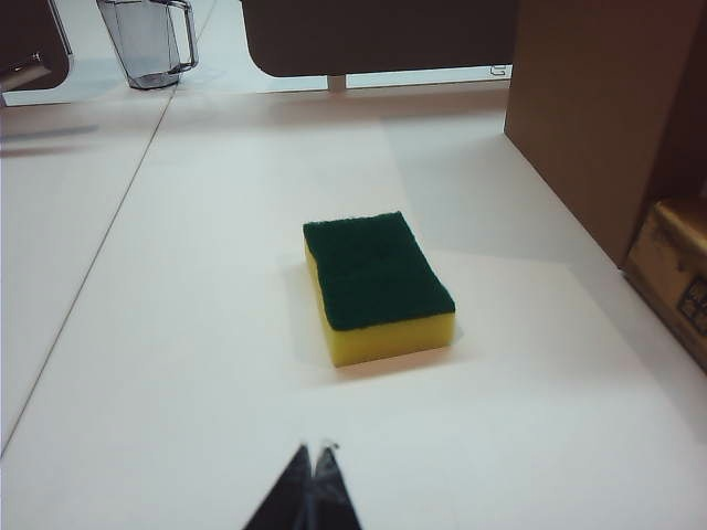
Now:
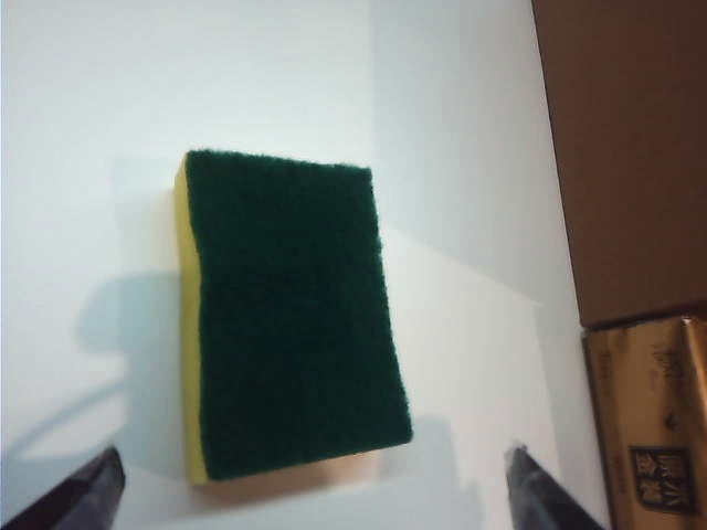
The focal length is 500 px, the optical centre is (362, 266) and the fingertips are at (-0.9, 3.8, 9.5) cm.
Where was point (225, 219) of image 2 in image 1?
[324, 242]
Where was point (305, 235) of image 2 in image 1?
[367, 241]
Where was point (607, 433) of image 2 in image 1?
[662, 314]
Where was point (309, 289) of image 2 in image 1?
[375, 260]
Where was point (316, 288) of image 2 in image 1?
[379, 259]
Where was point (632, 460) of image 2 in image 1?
[682, 313]
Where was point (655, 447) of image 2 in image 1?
[685, 289]
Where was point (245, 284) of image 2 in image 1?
[339, 262]
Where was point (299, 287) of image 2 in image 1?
[368, 259]
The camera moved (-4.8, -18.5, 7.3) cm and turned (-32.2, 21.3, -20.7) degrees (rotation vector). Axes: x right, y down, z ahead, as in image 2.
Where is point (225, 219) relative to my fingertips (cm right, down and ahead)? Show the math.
Match in image 1: (324, 242)
Lens distortion: small
With the camera's turn undone = (324, 242) rotated by (32.2, -21.3, 20.7) degrees = (166, -164)
Shift in y = -164 − 219 = -383 px
Pixels from centre = -164 − 266 = -430 px
Depth = (focal length × move down − pixels from centre × move ahead) / shift = (500 × (-18.5) − (-430) × 7.3) / (-383) = (-9250 − (-3139)) / (-383) = -6111 / (-383) = 16.0 cm
Right of the camera = (x − centre x) × depth / focal length = (225 − 362) × 16.0 / 500 = -4.4 cm
Down from the camera = (y − centre y) × depth / focal length = (219 − 266) × 16.0 / 500 = -1.5 cm
Offset = (right, down, depth) − fingertips = (-4.4, -1.5, 16.0) − (-0.9, 3.8, 9.5) = (-3.5, -5.3, 6.5) cm
Between the fingers? no
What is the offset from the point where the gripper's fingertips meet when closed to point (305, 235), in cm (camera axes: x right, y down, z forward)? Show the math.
Match in image 1: (367, 241)
Lens distortion: small
With the camera's turn undone = (367, 241) rotated by (32.2, -21.3, 20.7) degrees = (225, -132)
Shift in y = -132 − 235 = -367 px
Pixels from centre = -132 − 266 = -398 px
Depth = (focal length × move down − pixels from centre × move ahead) / shift = (500 × (-18.5) − (-398) × 7.3) / (-367) = (-9250 − (-2905.4)) / (-367) = -6344.6 / (-367) = 17.3 cm
Right of the camera = (x − centre x) × depth / focal length = (305 − 362) × 17.3 / 500 = -2.0 cm
Down from the camera = (y − centre y) × depth / focal length = (235 − 266) × 17.3 / 500 = -1.1 cm
Offset = (right, down, depth) − fingertips = (-2.0, -1.1, 17.3) − (-0.9, 3.8, 9.5) = (-1.1, -4.9, 7.8) cm
Between the fingers? no
